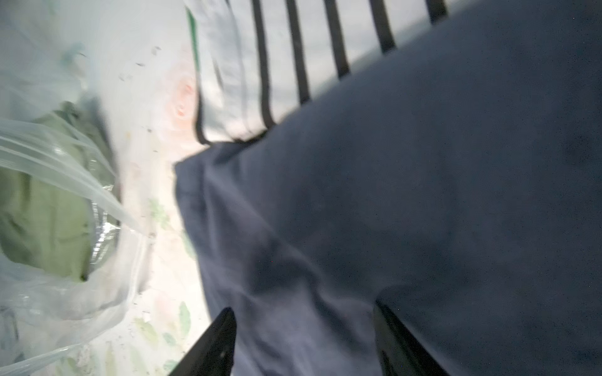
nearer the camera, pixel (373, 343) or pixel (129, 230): pixel (373, 343)
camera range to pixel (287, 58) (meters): 0.112
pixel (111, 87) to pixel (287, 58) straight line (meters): 0.223
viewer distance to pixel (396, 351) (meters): 0.072
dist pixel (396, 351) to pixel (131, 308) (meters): 0.305
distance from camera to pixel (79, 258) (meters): 0.245
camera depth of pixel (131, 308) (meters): 0.250
